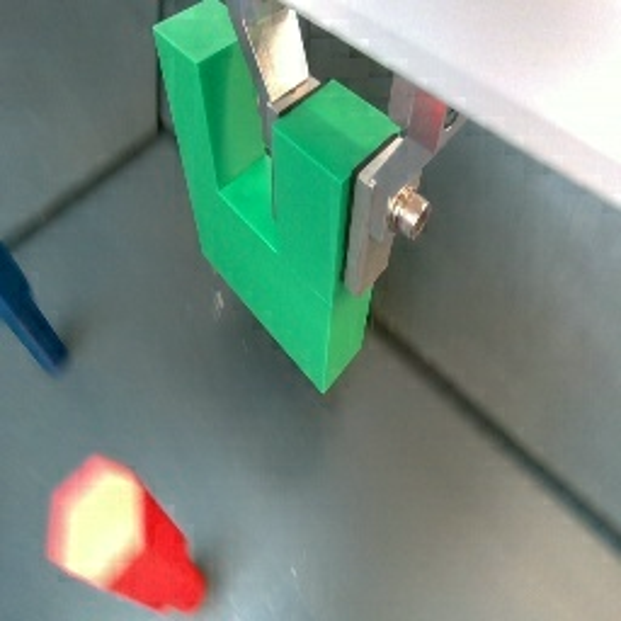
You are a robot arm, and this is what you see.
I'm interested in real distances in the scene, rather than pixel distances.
<question>how far away is point <462, 190> from point <435, 25>
No need to be exact.</question>
<answer>16 centimeters.</answer>
<question>whether point <435, 25> is farther from the viewer than point <122, 107>
(yes/no)</question>
<answer>No.</answer>
<question>If you stretched a string from point <229, 505> straight to point <316, 532>, how long would it be? No need to be exact.</question>
<answer>5 centimeters.</answer>
<question>Say the depth of point <437, 333>. No need to be exact.</question>
<answer>22 centimeters.</answer>
